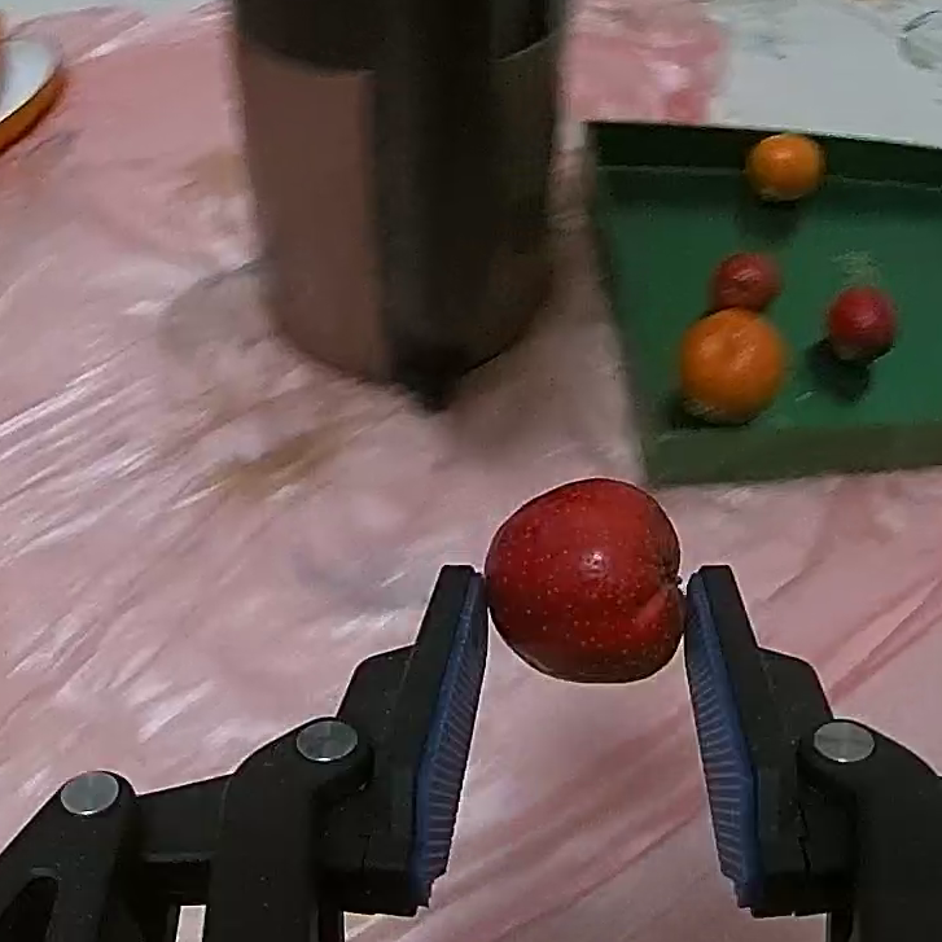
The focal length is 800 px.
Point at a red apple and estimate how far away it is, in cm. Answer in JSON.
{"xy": [582, 575], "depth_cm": 11.0}
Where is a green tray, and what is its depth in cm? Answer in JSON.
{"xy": [886, 446], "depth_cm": 31.3}
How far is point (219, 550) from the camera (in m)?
0.264
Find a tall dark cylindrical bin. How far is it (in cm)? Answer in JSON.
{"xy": [401, 80], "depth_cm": 18.3}
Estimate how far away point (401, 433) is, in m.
0.317
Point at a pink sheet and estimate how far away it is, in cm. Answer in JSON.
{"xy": [57, 550], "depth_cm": 25.3}
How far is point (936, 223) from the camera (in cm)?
45.4
